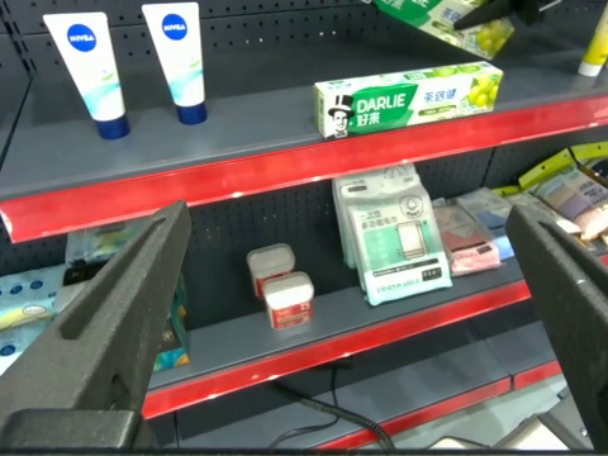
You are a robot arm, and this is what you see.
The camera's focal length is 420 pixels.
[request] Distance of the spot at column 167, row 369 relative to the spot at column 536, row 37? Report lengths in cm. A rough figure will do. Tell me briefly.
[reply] Just about 89 centimeters.
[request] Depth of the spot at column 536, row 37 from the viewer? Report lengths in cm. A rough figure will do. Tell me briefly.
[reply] Around 72 centimeters.
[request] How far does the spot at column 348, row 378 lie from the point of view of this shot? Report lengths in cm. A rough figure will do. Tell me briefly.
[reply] Somewhere near 111 centimeters.
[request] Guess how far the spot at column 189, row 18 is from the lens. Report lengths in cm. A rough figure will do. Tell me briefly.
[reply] Approximately 44 centimeters.
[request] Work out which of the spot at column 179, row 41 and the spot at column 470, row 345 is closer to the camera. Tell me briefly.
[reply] The spot at column 179, row 41 is nearer.
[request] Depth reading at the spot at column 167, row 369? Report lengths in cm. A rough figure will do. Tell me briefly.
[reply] I'd say 77 centimeters.
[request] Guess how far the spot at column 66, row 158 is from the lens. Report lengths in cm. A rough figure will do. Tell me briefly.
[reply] It's about 45 centimeters away.
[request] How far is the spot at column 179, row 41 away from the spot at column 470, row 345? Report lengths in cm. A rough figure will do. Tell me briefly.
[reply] Just about 109 centimeters.
